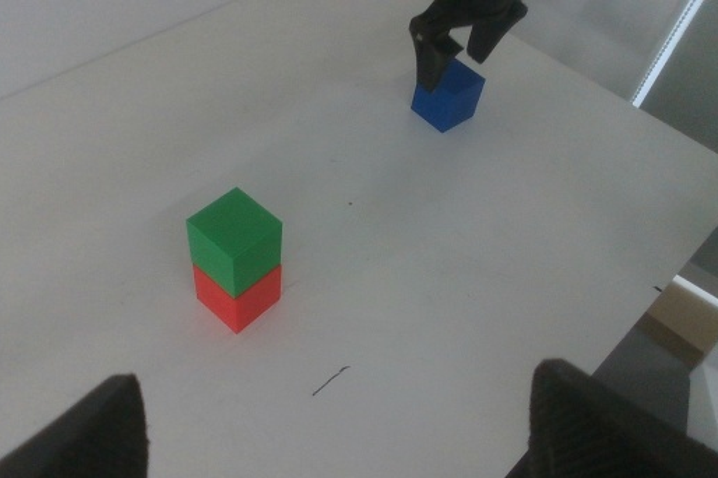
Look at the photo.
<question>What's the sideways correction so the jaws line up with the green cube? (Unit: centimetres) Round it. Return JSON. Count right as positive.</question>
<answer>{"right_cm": -7}</answer>
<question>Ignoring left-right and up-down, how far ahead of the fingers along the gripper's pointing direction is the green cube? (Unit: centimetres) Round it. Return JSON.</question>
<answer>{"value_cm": 33}</answer>
